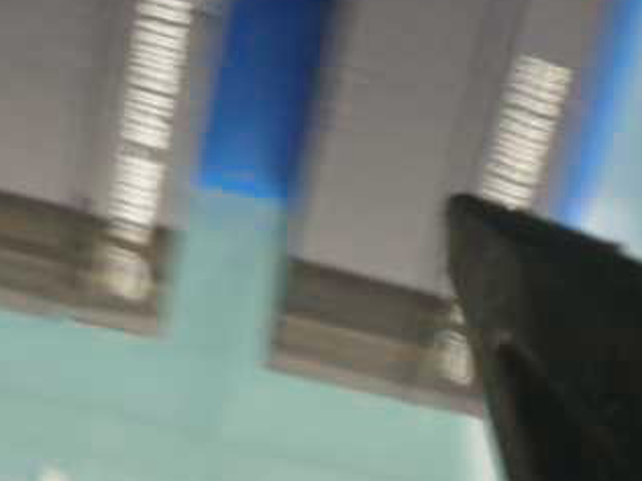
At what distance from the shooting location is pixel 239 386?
317 mm

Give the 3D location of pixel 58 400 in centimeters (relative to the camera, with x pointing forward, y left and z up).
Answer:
(29.4, 5.9, -3.6)

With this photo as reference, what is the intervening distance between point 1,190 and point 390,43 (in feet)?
0.29

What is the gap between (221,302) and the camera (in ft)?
1.14

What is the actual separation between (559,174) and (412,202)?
0.03 metres

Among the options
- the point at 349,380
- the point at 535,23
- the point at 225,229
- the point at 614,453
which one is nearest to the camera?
the point at 614,453

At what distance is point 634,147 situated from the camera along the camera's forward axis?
1.171 ft

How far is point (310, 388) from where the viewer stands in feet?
1.07

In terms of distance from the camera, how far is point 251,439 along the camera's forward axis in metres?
0.30

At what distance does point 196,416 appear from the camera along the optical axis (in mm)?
303

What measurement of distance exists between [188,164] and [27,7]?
0.05m

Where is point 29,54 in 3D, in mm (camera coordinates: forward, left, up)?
(267, 60, 38)

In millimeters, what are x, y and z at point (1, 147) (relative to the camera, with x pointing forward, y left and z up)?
(276, 68, 20)

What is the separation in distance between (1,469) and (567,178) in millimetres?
130

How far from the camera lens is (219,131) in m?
0.37

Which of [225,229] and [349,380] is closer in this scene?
[349,380]

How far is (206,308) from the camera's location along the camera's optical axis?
344 mm

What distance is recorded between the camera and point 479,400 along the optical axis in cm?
29.9

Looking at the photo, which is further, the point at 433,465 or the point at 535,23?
the point at 433,465

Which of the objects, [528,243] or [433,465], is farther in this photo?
[433,465]

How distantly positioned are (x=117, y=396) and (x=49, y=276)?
0.03 metres

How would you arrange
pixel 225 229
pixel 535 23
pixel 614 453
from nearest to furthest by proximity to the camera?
pixel 614 453, pixel 535 23, pixel 225 229

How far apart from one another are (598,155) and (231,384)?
0.391 feet
